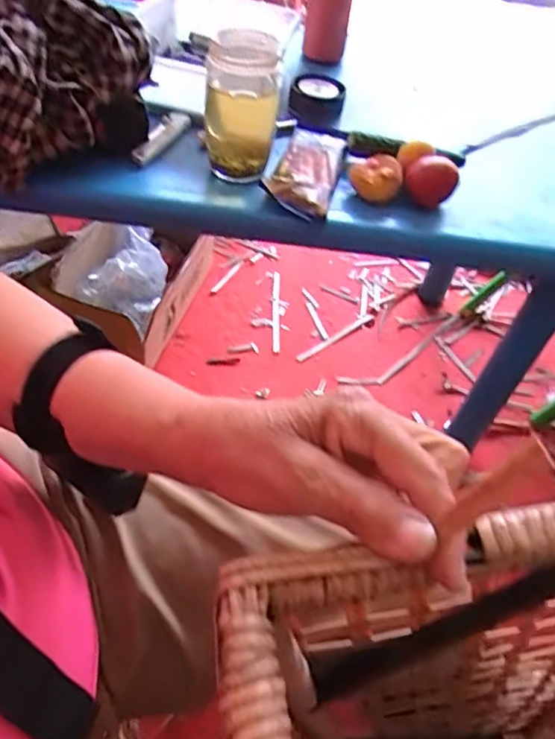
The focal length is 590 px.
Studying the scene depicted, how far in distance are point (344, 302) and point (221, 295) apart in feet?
0.819

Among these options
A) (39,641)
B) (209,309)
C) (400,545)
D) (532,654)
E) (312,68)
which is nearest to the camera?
(400,545)

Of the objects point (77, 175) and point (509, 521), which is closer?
point (509, 521)

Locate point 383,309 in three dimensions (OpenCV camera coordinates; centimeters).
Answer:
(21.3, -12.1, 118.2)

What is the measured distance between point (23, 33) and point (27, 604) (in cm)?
49.3

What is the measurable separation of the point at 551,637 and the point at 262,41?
575 millimetres

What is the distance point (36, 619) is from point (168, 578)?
0.093 metres

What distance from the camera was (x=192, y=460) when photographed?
270 millimetres

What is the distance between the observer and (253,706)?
0.210 m

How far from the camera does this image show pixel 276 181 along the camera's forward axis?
616 millimetres

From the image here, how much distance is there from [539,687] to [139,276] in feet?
2.747

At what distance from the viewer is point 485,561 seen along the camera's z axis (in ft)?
0.782

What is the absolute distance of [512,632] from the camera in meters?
0.376

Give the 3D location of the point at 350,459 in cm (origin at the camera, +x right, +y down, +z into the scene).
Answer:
(3.1, 3.8, 25.1)

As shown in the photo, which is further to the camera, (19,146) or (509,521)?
(19,146)

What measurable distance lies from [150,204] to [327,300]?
638 mm

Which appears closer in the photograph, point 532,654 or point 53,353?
point 53,353

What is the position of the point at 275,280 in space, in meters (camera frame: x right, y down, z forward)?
(-0.004, -0.184, 1.209)

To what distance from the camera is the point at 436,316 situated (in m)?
1.200

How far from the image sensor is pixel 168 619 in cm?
36.7

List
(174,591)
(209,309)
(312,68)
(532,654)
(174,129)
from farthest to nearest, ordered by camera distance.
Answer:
(209,309), (312,68), (174,129), (532,654), (174,591)

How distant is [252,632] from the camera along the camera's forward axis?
225mm

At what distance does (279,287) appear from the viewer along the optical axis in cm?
120.8
